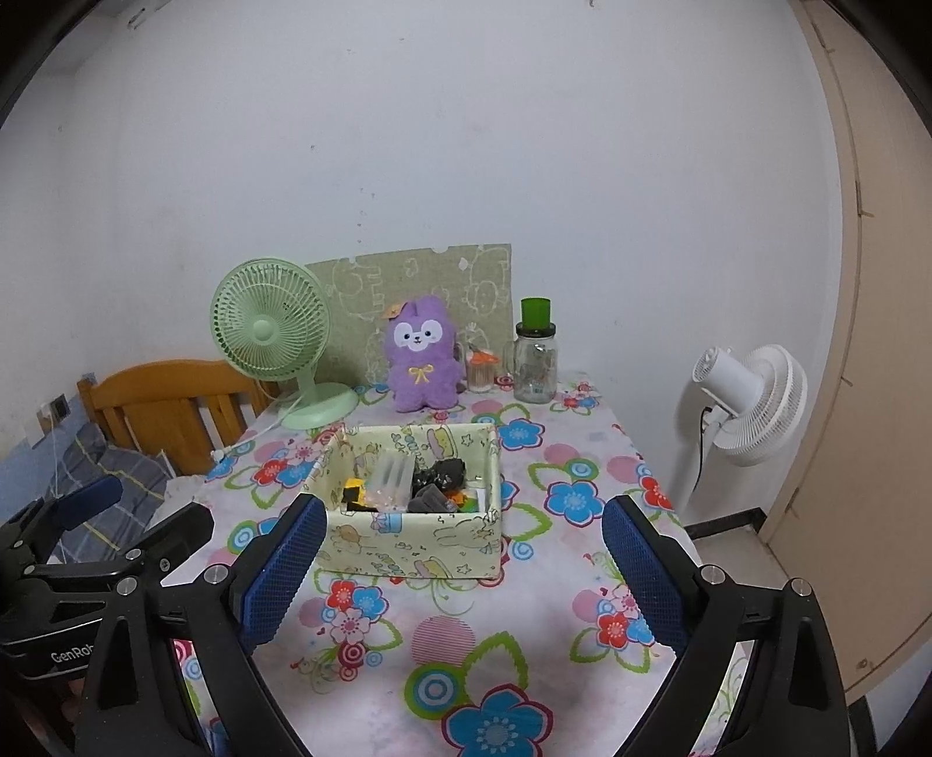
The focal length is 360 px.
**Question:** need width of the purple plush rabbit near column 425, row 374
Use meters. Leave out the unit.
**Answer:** 0.124

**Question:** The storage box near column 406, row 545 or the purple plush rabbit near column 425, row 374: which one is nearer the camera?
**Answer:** storage box

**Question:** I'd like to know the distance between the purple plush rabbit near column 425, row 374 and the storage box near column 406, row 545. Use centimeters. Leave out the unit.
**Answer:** 38.0

